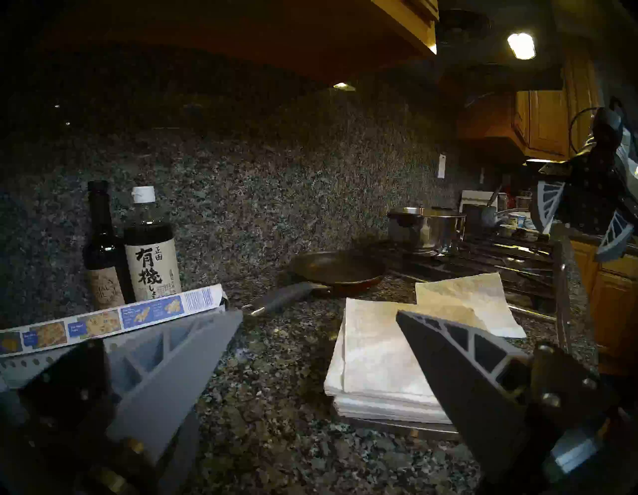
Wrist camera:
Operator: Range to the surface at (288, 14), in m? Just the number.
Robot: 0.307
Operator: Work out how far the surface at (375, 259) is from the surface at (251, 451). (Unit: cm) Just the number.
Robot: 44.2
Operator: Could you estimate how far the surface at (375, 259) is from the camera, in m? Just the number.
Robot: 0.550
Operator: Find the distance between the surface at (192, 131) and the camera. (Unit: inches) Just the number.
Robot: 16.0
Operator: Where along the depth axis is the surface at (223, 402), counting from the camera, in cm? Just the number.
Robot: 22.3
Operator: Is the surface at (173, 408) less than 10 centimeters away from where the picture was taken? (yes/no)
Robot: yes
